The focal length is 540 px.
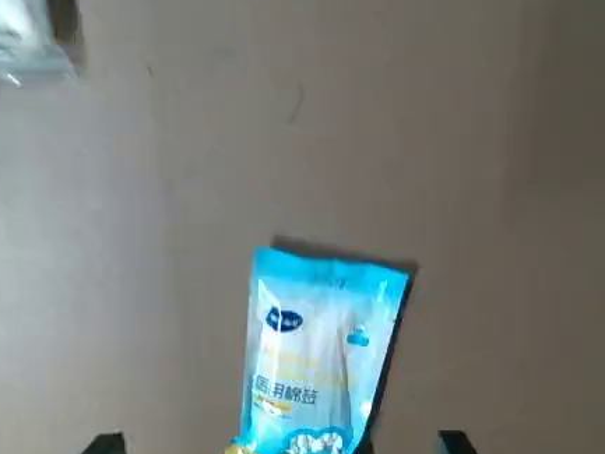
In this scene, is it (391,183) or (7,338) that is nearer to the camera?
(391,183)

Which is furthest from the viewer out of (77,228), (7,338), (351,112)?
(7,338)

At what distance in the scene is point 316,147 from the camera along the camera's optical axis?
0.317 m

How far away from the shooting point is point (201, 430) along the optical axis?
14.72 inches

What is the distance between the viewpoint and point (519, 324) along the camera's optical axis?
0.339m

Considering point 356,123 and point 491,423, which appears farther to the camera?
point 491,423

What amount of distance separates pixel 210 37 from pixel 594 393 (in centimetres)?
33.0

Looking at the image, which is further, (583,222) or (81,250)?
(81,250)

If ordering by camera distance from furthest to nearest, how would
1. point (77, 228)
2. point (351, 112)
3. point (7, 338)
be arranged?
point (7, 338) > point (77, 228) > point (351, 112)

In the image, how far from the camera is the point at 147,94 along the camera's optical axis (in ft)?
1.034

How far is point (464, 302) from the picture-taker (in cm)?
33.7

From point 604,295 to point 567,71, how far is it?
139 mm

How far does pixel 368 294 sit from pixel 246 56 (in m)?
0.157

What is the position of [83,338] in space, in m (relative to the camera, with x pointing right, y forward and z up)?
(-0.145, 0.359, -0.074)

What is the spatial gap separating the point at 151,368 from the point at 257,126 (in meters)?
0.177

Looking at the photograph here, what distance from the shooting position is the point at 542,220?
1.052ft

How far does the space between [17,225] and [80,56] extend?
0.113 meters

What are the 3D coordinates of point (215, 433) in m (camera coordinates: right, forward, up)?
(-0.060, 0.374, -0.145)

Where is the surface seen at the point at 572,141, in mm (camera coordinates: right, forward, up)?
(155, 308, 49)

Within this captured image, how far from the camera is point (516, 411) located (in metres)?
0.356

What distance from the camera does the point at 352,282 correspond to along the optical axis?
33.3 cm

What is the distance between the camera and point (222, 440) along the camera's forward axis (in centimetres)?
37.5

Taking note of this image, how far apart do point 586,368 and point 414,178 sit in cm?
17.2
